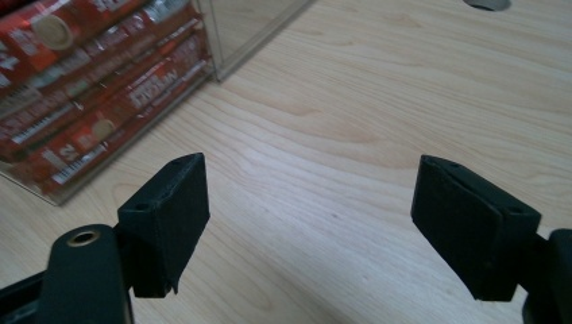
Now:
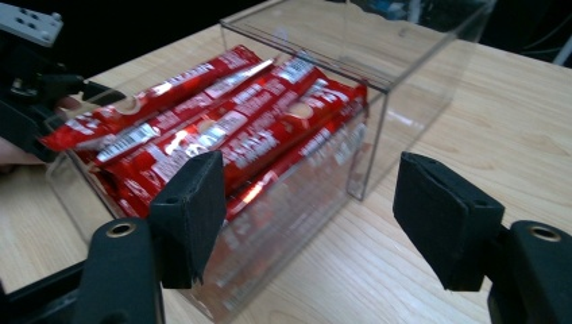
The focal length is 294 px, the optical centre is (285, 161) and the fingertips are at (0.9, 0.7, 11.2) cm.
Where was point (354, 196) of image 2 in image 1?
[210, 79]
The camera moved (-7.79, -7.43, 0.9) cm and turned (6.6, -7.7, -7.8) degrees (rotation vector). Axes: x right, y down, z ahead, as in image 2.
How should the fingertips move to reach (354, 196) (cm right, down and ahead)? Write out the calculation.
In image 1: (210, 79)
Lens distortion: small
With the camera's turn undone = (210, 79) rotated by (-6.6, 7.7, 7.8) degrees = (261, 110)
Shift in x = 261 - 354 = -93 px
Pixels from centre = 261 - 285 = -24 px
Depth = (focal length · move right - pixels from centre · move ahead) / shift = (294 · (-7.79) - (-24) · 0.9) / (-93) = (-2290.26 - (-21.6)) / (-93) = -2268.66 / (-93) = 24.4 cm
Right of the camera = (x - centre x) · depth / focal length = (354 - 285) · 24.4 / 294 = 5.7 cm
Down from the camera = (y - centre y) · depth / focal length = (196 - 161) · 24.4 / 294 = 2.9 cm
Offset = (right, down, depth) - fingertips = (5.7, 2.9, 24.4) - (0.9, 0.7, 11.2) = (4.8, 2.2, 13.2) cm
Between the fingers? no
